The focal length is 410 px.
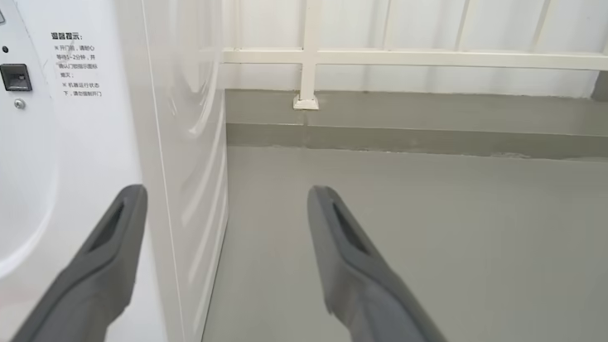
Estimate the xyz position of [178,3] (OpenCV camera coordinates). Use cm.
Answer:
(-12.5, -16.9, 38.9)

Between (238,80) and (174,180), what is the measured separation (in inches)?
40.23

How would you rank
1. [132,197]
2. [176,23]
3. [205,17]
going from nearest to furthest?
[132,197], [176,23], [205,17]

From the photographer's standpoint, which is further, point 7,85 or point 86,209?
point 86,209

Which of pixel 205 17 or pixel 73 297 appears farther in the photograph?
pixel 205 17

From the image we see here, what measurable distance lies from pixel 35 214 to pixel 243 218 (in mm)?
590

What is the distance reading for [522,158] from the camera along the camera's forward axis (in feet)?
4.066

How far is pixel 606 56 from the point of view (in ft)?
4.179

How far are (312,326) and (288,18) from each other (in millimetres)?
933

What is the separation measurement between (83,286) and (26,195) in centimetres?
34.5

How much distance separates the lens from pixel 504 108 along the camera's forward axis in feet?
4.455

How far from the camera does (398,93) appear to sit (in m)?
1.440

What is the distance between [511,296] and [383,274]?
81.6cm

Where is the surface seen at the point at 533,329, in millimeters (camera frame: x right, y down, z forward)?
(361, 255, 738)

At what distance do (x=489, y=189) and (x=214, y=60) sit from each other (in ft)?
2.561

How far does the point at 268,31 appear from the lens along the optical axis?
4.223 ft

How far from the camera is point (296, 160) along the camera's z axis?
116.6cm

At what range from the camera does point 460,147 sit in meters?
1.227

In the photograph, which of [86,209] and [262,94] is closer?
[86,209]

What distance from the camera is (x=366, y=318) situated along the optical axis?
0.255ft

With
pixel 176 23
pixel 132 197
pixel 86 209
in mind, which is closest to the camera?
pixel 132 197

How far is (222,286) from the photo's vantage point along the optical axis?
740 mm

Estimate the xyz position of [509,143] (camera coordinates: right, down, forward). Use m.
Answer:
(0.540, -0.074, 1.223)
